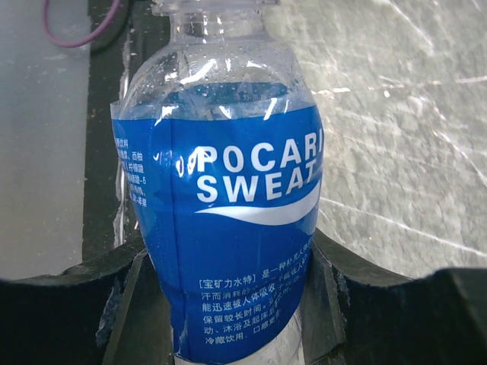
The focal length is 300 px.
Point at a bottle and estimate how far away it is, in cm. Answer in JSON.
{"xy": [218, 131], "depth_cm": 6.3}
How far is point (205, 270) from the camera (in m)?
0.070
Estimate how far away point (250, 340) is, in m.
0.083
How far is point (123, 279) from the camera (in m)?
0.073
